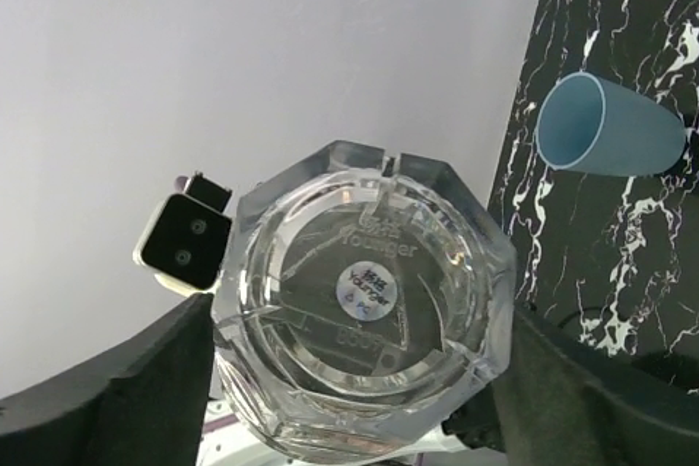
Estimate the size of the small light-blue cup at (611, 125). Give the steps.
Actual size ≈ 12.0 cm
Edge pixels: (539, 116), (685, 135)
Size in pixels = sqrt((685 - 539)^2 + (135 - 116)^2) = 147 px
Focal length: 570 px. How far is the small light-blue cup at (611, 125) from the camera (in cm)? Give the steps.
Distance = focal length * actual size / size in pixels = 570 * 12.0 / 147 = 46.5 cm
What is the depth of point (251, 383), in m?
0.134
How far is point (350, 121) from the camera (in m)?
0.718
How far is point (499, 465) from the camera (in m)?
0.642
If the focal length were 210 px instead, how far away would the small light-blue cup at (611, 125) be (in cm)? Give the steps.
Distance = focal length * actual size / size in pixels = 210 * 12.0 / 147 = 17.1 cm
